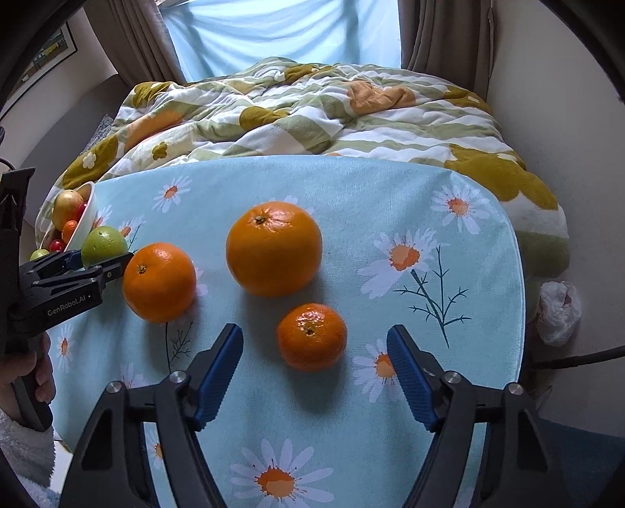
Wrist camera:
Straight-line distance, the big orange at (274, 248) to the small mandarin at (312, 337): 48 mm.
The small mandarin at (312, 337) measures 36 mm across.
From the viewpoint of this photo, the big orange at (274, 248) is 120 mm away.
